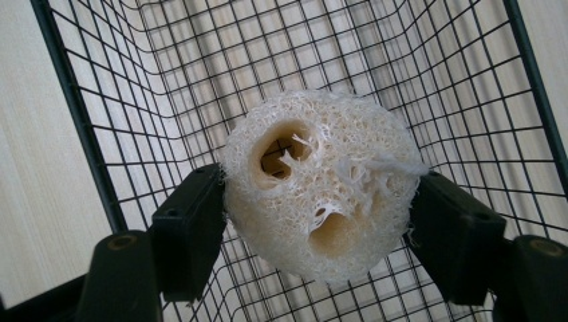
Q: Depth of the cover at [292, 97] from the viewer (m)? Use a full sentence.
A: I can't tell, because I don't see any cover.
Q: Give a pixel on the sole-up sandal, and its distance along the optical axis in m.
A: I can't tell, because I don't see any sole-up sandal.
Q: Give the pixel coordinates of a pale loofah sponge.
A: [322, 183]
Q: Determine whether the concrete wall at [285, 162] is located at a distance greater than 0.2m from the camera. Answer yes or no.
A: No concrete wall in view, so I can't say.
